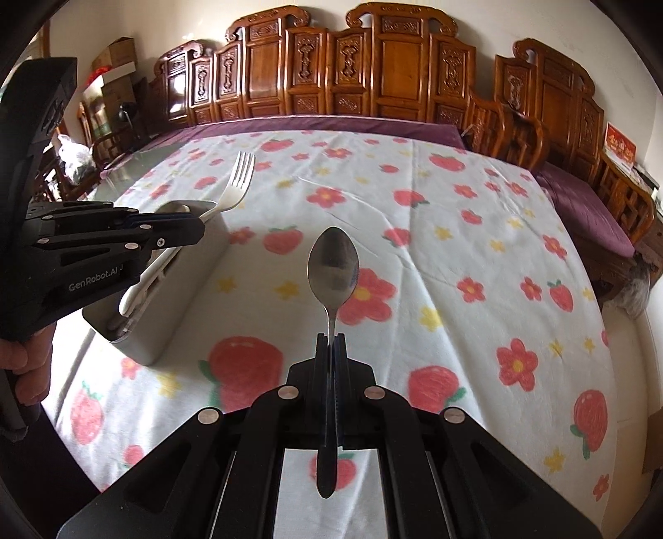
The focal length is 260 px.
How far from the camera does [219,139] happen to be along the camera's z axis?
625mm

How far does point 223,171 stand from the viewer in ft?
1.515

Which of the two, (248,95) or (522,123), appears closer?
(522,123)

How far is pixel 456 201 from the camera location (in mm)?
357

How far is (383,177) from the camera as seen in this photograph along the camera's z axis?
405mm

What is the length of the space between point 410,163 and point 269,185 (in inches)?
10.59

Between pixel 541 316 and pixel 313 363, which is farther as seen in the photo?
pixel 541 316

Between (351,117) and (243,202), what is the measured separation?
35.46 inches

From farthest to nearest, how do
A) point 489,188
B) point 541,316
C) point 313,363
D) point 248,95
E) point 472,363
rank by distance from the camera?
point 248,95, point 489,188, point 541,316, point 472,363, point 313,363

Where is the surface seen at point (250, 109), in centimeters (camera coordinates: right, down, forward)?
(-44.0, -95.0, 114.2)

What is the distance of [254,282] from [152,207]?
339 millimetres

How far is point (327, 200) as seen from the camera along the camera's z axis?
0.364 m

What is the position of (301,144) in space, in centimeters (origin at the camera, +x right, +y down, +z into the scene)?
(-6.5, -30.5, 51.9)

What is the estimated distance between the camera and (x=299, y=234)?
1.040 ft

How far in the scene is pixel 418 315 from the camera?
237mm

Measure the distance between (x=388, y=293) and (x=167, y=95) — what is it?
1987 millimetres

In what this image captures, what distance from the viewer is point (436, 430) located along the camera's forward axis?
65mm
